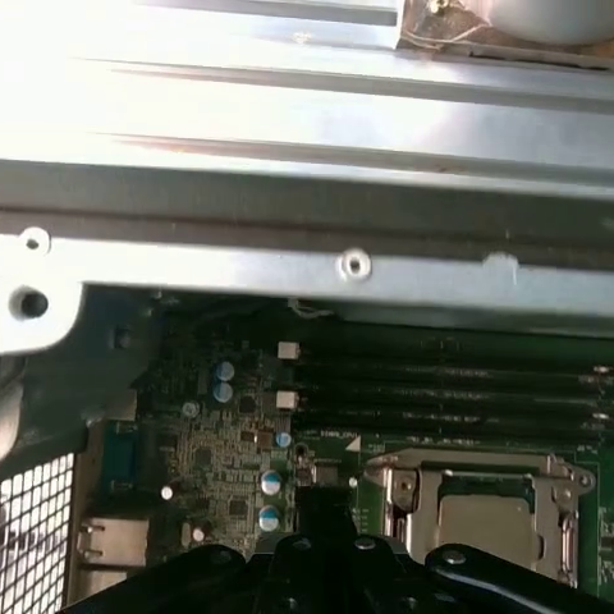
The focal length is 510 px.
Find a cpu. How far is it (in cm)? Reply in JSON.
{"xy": [485, 522], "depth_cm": 21.2}
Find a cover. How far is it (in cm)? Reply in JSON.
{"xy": [393, 480], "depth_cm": 21.6}
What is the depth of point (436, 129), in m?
0.262
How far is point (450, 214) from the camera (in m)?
0.078
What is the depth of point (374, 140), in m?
0.261
